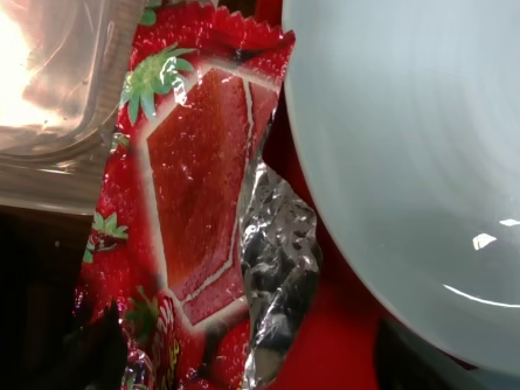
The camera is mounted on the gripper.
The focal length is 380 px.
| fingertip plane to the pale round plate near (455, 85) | 5 cm |
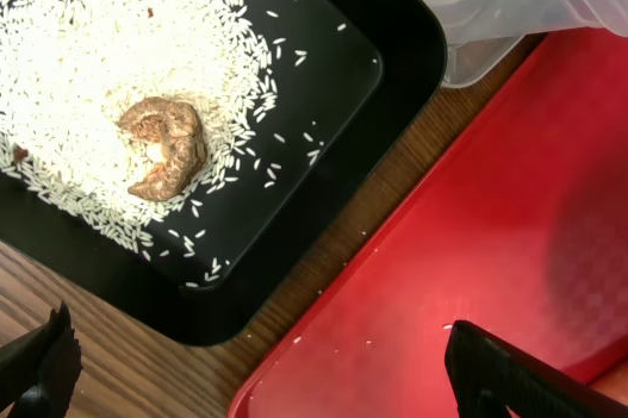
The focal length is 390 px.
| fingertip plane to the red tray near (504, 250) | 14 cm |
